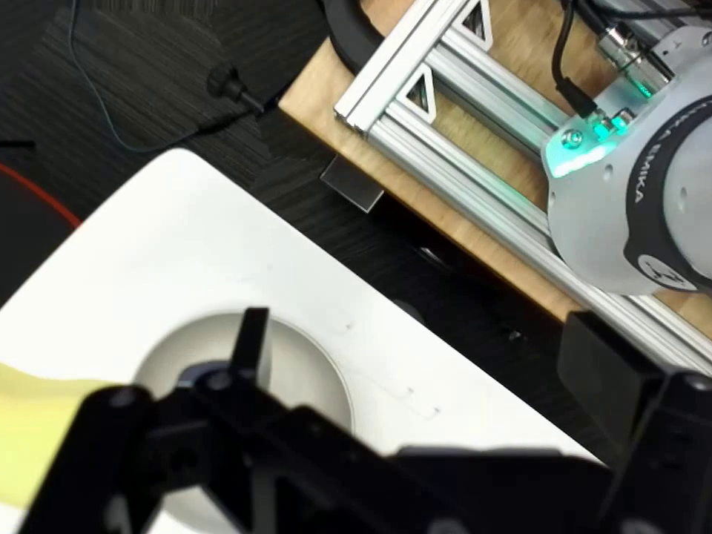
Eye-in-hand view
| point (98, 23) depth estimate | 131 centimetres. |
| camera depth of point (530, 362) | 136 centimetres. |
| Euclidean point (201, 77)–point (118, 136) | 26 centimetres. |
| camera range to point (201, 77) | 132 centimetres. |
